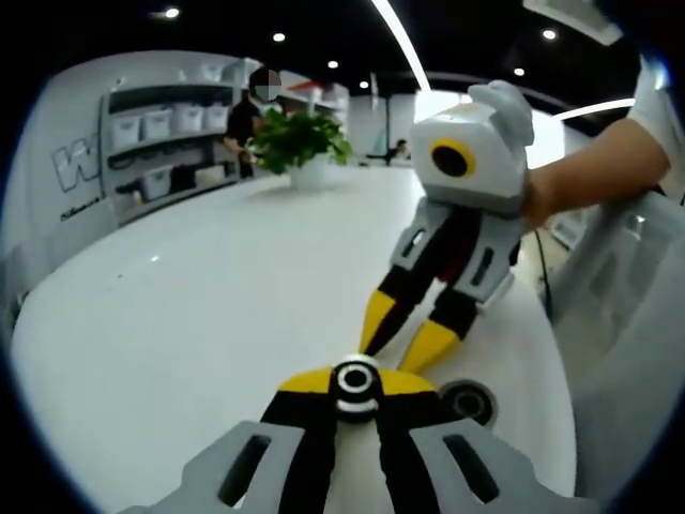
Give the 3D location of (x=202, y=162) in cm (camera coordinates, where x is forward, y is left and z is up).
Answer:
(211.6, 175.9, 120.9)

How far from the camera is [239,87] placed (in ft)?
5.377

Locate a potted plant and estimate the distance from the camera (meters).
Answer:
(300, 139), 0.624 meters

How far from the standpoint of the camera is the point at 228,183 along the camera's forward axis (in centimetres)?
219.8

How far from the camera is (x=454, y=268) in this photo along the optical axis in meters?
0.166

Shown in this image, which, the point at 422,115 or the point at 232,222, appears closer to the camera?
the point at 232,222

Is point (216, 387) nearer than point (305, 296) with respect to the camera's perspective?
Yes

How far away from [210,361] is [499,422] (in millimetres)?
210

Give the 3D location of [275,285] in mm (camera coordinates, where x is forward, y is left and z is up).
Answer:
(238, 81, -24)

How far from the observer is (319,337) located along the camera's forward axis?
0.569 ft

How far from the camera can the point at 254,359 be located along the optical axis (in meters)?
0.150

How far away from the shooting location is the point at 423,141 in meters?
0.113

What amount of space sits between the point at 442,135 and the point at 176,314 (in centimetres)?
27.4

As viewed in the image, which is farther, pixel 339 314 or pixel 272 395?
pixel 339 314

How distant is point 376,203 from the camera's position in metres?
0.557

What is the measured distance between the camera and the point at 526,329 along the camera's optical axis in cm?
16.5

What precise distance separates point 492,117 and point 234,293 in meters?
0.267

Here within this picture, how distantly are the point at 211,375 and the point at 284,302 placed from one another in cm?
10.1
